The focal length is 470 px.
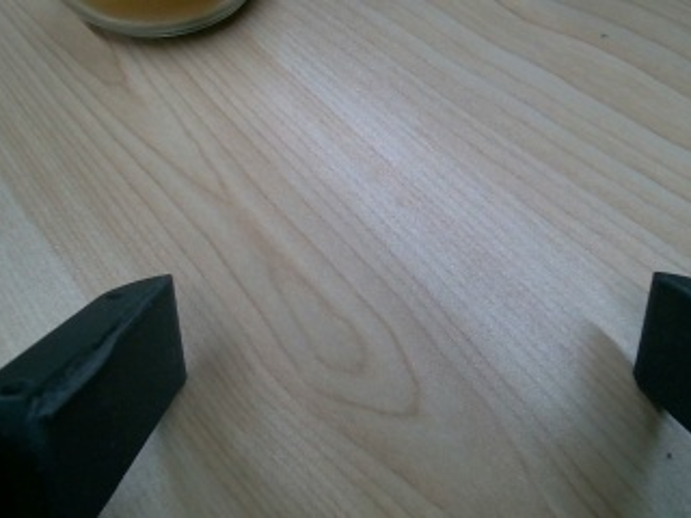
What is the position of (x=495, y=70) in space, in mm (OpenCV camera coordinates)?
(37, -47, 115)

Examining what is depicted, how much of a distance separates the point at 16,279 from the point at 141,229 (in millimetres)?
26

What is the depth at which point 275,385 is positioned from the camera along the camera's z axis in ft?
0.276

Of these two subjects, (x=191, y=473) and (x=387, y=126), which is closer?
(x=191, y=473)

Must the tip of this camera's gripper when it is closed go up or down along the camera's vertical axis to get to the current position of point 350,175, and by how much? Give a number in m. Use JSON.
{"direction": "up", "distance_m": 0.025}

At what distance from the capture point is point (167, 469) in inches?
3.11

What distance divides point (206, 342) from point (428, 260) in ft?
0.149

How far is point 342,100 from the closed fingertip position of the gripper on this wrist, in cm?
4.7

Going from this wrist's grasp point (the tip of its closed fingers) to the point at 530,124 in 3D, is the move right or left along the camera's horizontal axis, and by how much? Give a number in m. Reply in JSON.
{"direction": "right", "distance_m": 0.029}

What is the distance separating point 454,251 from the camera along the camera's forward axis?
93mm

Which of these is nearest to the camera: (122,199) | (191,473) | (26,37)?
(191,473)

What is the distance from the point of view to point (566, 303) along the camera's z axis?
0.087m

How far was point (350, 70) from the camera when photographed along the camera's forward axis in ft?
0.383

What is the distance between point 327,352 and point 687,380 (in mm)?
56

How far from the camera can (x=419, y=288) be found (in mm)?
90

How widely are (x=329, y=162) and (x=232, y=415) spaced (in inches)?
2.20

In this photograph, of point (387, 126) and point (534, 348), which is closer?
point (534, 348)

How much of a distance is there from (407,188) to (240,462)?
0.203ft

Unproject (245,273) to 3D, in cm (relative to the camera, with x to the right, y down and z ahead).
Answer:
(-2.0, 0.3, 9.4)

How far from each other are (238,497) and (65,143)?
8.8 cm

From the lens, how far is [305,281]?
9.2cm

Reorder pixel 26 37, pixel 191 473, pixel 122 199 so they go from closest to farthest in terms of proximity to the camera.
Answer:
pixel 191 473, pixel 122 199, pixel 26 37

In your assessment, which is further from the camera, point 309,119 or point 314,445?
point 309,119

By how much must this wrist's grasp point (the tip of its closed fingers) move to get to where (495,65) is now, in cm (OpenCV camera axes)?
(2.4, -5.5, 0.3)

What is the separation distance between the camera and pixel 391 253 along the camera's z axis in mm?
94

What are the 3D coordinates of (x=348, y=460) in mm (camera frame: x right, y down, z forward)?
(1, 34, 78)

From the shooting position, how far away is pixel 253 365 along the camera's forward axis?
0.282 ft
